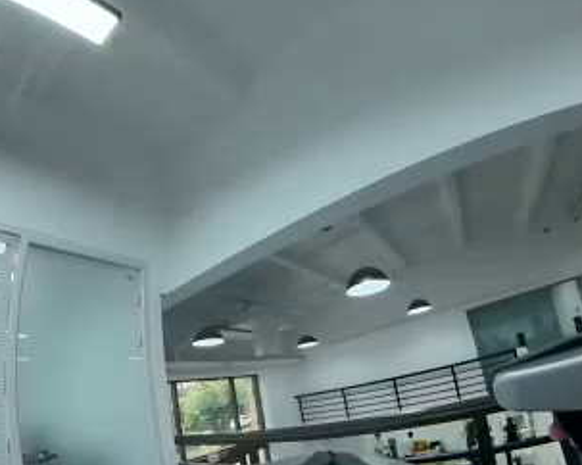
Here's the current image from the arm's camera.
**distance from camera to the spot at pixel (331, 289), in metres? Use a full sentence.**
Along the camera's viewing axis, the spot at pixel (331, 289) is 6.57 metres out.

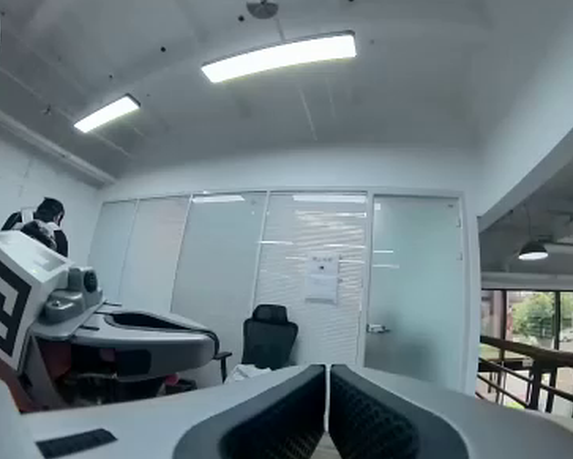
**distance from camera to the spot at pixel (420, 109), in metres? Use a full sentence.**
Along the camera's viewing axis, the spot at pixel (420, 109) is 2.42 metres out.

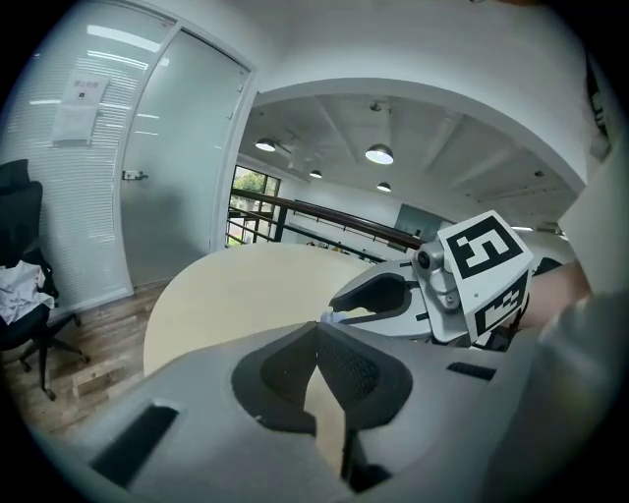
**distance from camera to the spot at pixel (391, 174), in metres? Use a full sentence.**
Along the camera's viewing axis, the spot at pixel (391, 174) is 5.39 metres out.

